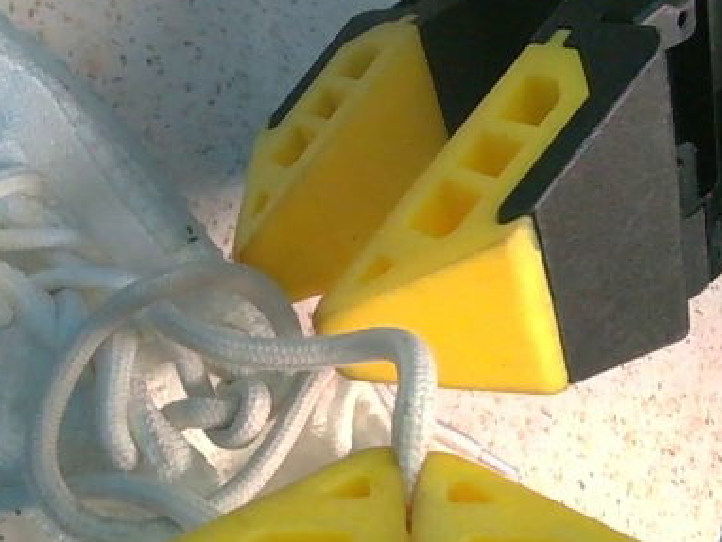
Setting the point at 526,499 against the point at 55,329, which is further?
the point at 55,329

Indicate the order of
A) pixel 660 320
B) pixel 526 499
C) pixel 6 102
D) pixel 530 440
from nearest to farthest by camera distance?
1. pixel 526 499
2. pixel 660 320
3. pixel 6 102
4. pixel 530 440

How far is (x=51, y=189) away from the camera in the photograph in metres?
0.160

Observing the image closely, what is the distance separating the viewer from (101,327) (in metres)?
0.127

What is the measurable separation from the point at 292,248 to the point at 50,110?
6.8 centimetres

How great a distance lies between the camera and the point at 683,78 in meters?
0.128

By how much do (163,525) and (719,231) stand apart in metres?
0.118

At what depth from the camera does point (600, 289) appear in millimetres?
116

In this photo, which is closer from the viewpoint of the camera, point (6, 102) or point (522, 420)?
point (6, 102)

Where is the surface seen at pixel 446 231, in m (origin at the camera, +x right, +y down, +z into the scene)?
(0.014, -0.007, 0.120)

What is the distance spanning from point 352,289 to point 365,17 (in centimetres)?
7.8

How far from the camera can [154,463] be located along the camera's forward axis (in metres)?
0.125

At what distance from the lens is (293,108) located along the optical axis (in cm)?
15.9

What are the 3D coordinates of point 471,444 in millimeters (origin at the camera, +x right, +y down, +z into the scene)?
(37, 58, 249)

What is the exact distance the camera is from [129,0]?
222 millimetres

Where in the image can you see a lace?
(403,380)

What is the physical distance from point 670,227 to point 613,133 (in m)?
0.025

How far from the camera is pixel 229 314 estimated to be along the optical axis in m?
0.143
